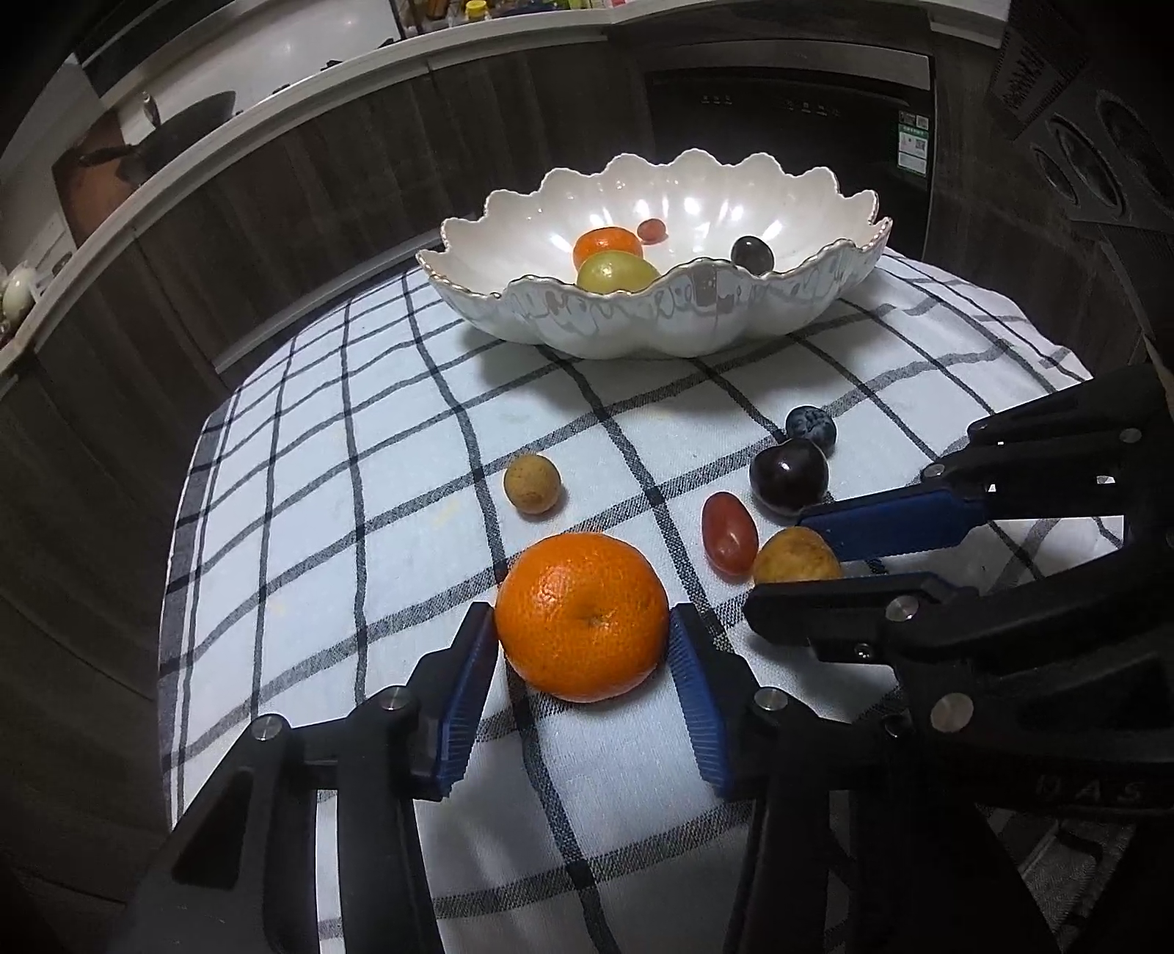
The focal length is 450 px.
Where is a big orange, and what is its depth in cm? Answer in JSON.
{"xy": [580, 614], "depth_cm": 10.5}
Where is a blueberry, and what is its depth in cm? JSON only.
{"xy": [808, 422], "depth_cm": 15.9}
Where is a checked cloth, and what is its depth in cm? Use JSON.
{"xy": [344, 518], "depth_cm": 19.4}
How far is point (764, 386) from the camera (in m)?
0.196
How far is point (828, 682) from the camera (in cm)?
11.1
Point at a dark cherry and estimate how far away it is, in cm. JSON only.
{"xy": [789, 475], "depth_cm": 13.8}
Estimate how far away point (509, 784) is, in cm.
11.1
